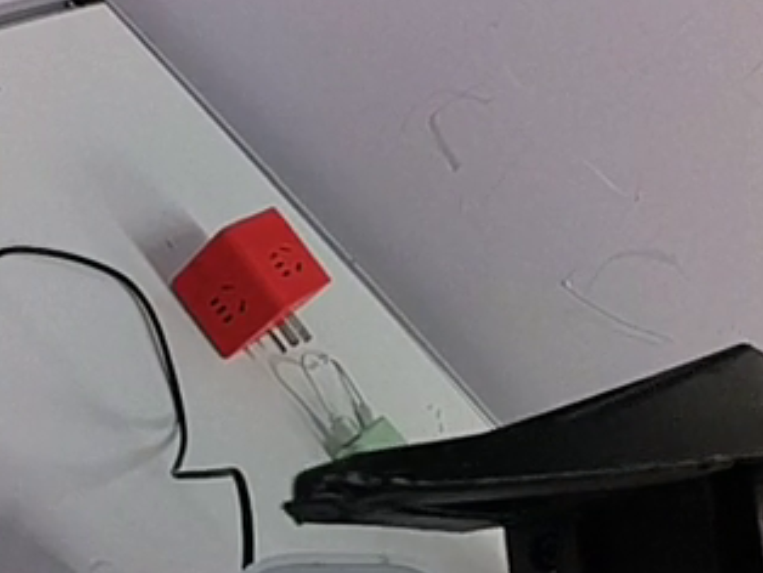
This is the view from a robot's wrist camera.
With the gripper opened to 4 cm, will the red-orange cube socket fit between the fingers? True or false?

false

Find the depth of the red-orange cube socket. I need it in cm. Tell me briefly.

The distance from the camera to the red-orange cube socket is 46.3 cm.

